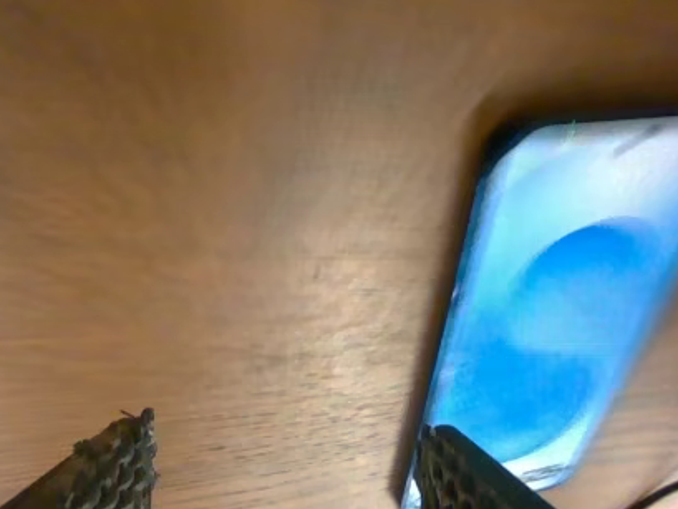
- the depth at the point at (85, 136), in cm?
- about 9.0 centimeters
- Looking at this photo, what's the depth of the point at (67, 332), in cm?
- about 11.0 centimeters
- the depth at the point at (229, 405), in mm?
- about 139 millimeters
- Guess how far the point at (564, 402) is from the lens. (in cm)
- about 17.8 centimeters
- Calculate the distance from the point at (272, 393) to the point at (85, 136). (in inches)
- about 3.2 inches
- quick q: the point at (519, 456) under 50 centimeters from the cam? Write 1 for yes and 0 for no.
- 1
